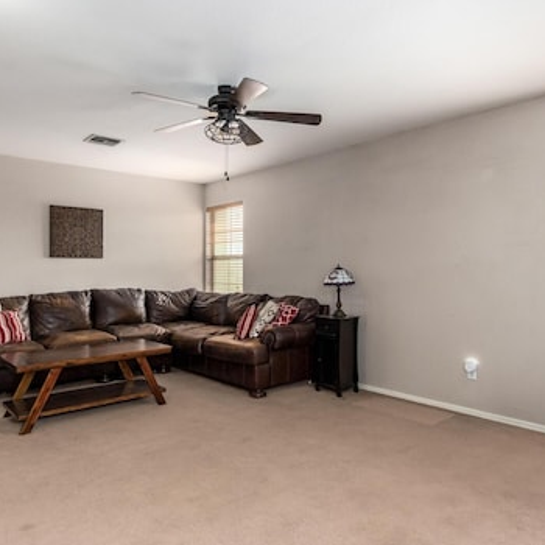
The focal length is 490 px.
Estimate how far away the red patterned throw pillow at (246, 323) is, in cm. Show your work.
Edge pixels: (253, 304), (239, 339)
True size ≈ 40.9 cm
Size in the image = √((253 − 239)² + (339 − 304)²) = 38 px
Depth = focal length × true size / size in the image = 490 × 40.9 / 38 = 527.4 cm
